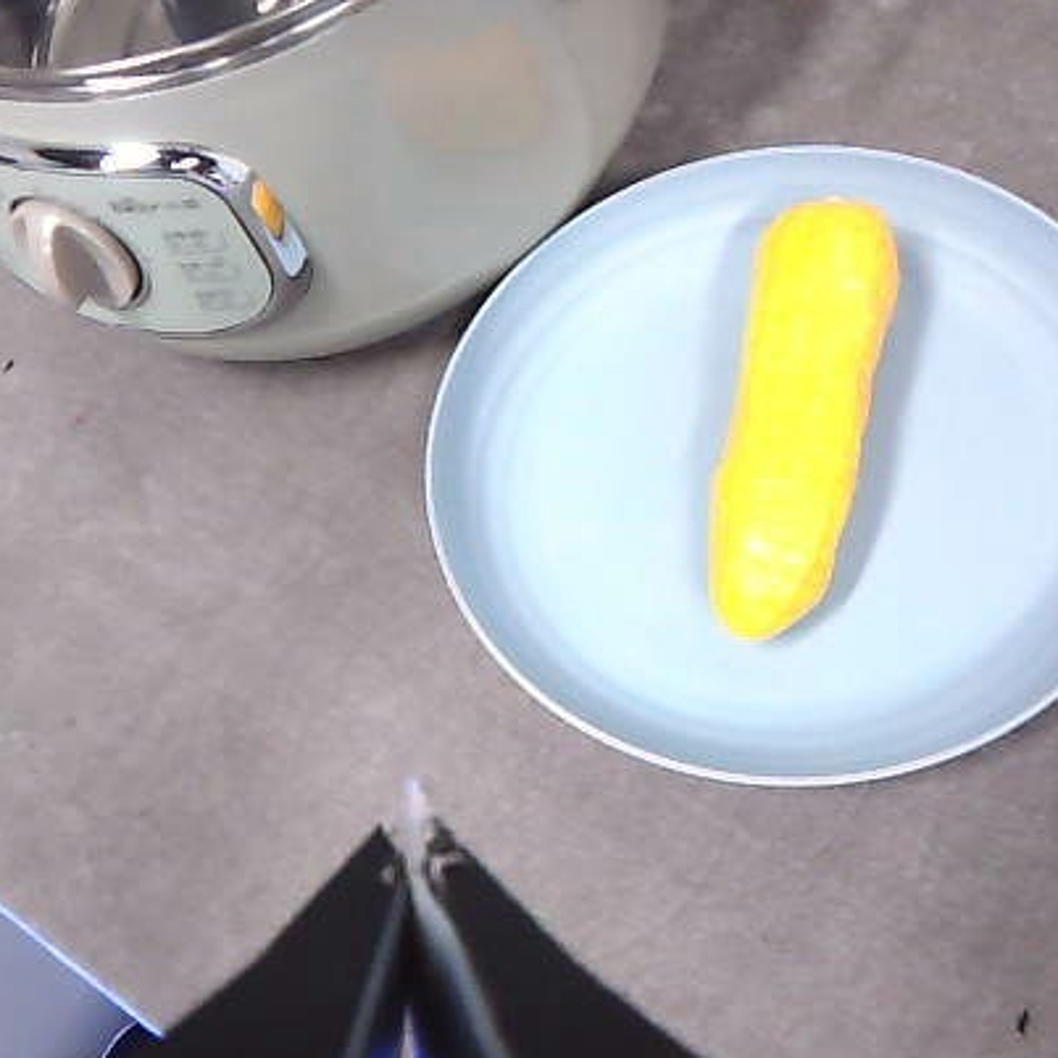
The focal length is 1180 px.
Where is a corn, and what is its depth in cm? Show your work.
Position in the image: (804, 411)
Opposite edges: (760, 638), (839, 200)
Span in pixels = √((839 − 760)² + (638 − 200)²) = 445 px
True span ≈ 12.7 cm
Distance from the camera = focal length × true span ÷ span in pixels = 1180 × 12.7 ÷ 445 = 33.7 cm
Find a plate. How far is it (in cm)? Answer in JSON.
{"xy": [1025, 598], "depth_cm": 32.0}
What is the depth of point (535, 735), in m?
0.344
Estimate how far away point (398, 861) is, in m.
0.117
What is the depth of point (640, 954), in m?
0.315
